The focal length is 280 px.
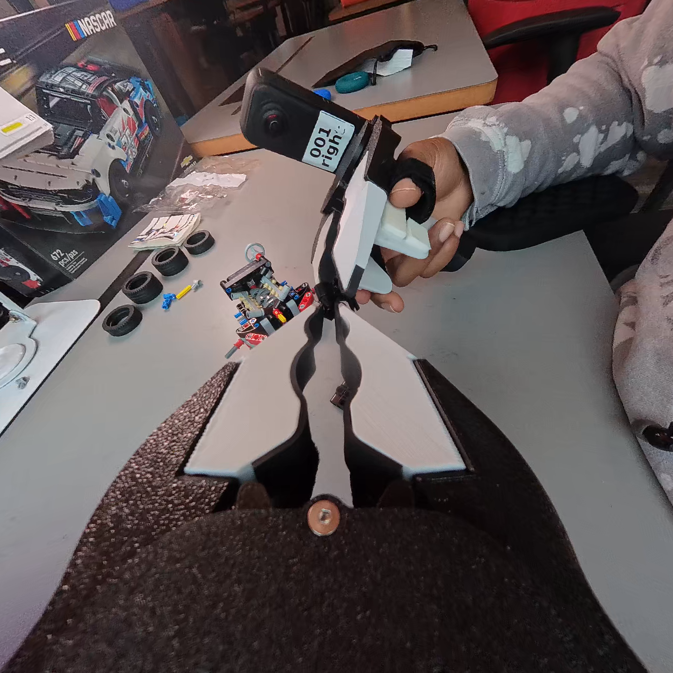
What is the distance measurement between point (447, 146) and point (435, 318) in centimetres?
13.6

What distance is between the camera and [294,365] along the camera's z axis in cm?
9.4

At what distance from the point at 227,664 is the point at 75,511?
295 mm

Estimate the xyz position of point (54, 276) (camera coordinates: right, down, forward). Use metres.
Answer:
(-0.449, -0.095, 0.449)

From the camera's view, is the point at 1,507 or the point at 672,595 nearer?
the point at 672,595

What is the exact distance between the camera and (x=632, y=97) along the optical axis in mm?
251

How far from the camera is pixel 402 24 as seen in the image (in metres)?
0.942

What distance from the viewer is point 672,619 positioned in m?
0.133

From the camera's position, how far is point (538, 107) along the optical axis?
25.7cm

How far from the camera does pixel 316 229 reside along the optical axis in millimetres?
396

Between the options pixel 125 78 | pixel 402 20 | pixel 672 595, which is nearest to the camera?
pixel 672 595

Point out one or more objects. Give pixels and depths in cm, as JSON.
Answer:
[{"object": "printed cardboard box", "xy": [83, 120], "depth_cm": 44.4}, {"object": "curled sticker sheet", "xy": [167, 231], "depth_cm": 47.2}, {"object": "partly built brick model", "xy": [267, 295], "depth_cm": 29.3}, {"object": "grey bench", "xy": [491, 346], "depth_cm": 23.5}]

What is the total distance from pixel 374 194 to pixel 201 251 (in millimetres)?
355

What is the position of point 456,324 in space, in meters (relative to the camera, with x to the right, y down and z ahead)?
(0.109, -0.011, 0.255)

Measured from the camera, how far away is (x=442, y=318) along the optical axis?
0.263 metres

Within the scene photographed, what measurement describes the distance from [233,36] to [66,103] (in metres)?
3.943

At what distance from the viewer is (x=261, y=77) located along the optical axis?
184mm

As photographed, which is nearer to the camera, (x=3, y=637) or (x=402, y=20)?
(x=3, y=637)
